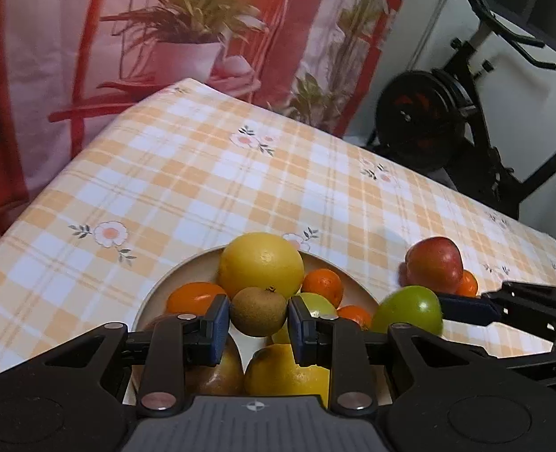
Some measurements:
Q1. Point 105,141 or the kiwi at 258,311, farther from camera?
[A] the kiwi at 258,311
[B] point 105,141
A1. B

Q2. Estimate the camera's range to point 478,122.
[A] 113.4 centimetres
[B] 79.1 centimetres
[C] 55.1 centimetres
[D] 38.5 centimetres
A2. A

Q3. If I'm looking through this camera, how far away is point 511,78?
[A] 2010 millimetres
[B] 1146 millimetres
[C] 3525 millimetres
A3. B

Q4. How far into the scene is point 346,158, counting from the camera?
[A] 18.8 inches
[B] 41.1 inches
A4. A

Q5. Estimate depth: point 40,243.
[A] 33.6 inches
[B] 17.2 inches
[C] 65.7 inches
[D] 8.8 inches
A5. D

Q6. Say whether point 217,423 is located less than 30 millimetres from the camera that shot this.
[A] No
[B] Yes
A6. A

